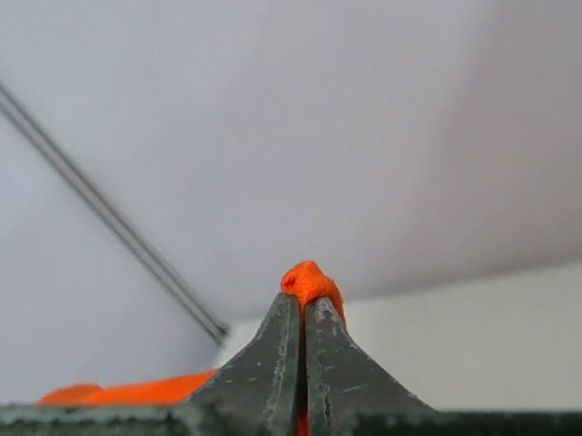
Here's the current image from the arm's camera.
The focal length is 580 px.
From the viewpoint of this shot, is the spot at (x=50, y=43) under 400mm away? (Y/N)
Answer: N
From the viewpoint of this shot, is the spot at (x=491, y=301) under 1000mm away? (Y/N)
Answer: Y
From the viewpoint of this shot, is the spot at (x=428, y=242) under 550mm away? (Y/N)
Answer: N
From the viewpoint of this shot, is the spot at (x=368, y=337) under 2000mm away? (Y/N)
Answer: Y
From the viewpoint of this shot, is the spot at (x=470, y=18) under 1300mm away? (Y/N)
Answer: Y
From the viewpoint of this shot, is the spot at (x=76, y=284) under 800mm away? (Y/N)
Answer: N
